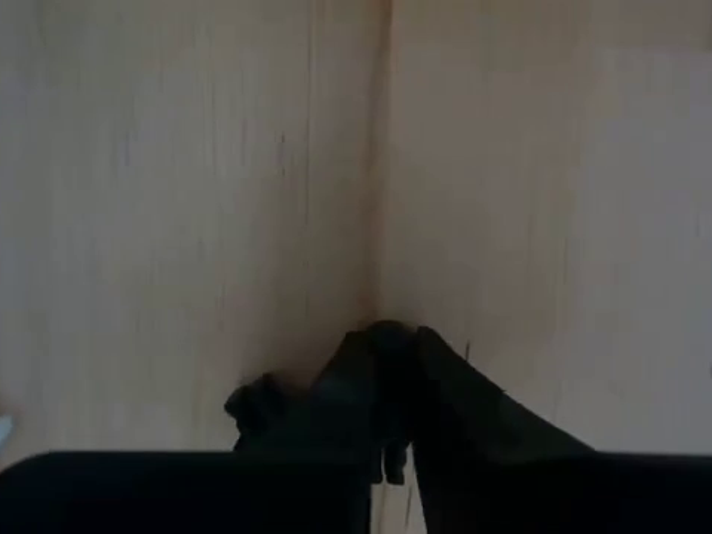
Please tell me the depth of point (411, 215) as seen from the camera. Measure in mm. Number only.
104

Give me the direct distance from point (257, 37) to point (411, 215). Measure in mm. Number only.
49

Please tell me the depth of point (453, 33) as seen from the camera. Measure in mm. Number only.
101

